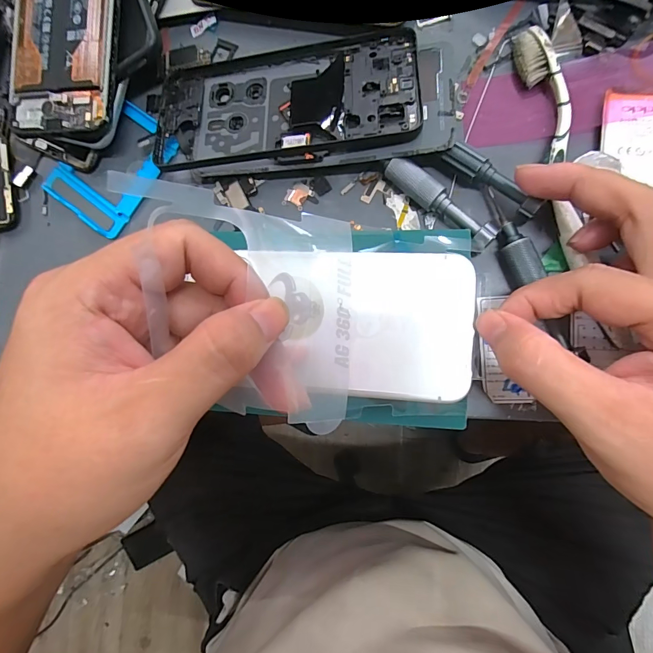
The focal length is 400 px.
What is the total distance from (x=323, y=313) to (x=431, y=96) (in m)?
0.151

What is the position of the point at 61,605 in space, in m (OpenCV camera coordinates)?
(-0.690, 0.725, 1.032)

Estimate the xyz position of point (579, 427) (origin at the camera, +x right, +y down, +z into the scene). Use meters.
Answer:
(0.098, 0.039, 0.153)

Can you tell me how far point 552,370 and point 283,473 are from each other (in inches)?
16.34

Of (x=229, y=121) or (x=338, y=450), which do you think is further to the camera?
(x=338, y=450)

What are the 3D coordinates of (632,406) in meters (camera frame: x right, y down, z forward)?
(0.112, 0.029, 0.145)

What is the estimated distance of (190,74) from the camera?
0.867 ft

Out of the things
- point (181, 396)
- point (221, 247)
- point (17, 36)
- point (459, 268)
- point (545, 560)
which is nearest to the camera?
point (181, 396)

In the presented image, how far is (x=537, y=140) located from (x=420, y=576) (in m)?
0.319

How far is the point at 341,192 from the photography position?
0.805 feet

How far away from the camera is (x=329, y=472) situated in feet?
2.868

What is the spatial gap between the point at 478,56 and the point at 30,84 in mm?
278

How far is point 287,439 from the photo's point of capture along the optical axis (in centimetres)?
99.0

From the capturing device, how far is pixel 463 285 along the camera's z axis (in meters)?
0.204

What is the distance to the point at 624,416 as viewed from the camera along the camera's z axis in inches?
5.70

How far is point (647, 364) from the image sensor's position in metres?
0.152

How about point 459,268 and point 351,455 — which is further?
point 351,455

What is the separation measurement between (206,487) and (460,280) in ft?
1.285

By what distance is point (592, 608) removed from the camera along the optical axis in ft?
1.249

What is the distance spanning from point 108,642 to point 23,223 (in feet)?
3.912

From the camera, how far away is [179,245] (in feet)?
0.478

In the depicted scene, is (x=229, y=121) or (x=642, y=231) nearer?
(x=642, y=231)

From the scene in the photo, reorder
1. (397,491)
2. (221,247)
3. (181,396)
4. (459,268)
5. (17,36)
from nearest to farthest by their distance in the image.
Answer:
(181,396), (221,247), (459,268), (17,36), (397,491)
